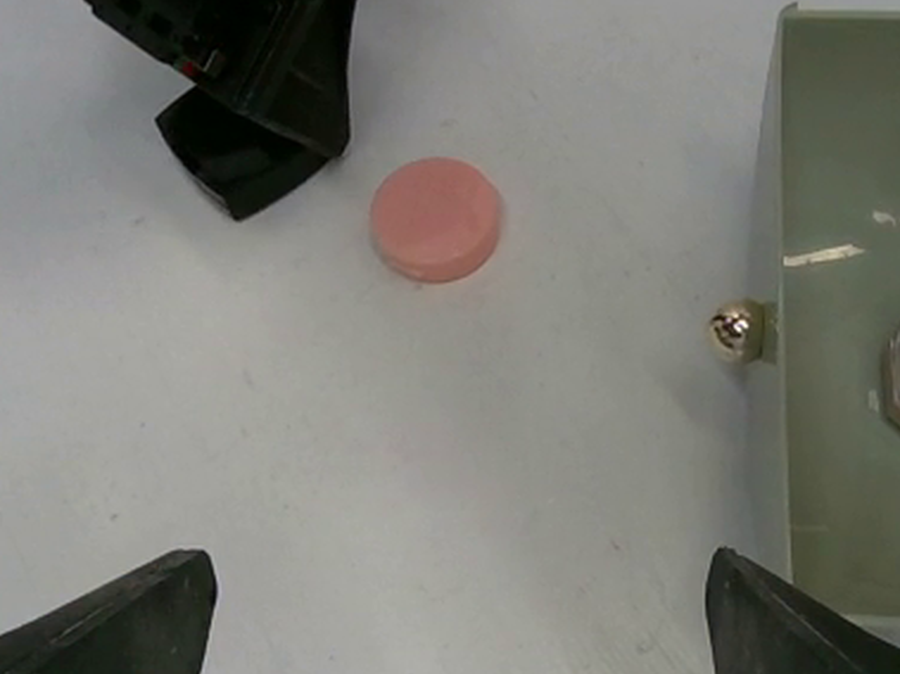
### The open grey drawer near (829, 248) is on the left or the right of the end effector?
right

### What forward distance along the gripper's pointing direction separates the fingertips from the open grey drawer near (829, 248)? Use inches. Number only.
9.5

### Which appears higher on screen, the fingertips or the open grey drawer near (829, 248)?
the open grey drawer near (829, 248)

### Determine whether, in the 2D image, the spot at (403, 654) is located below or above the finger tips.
below

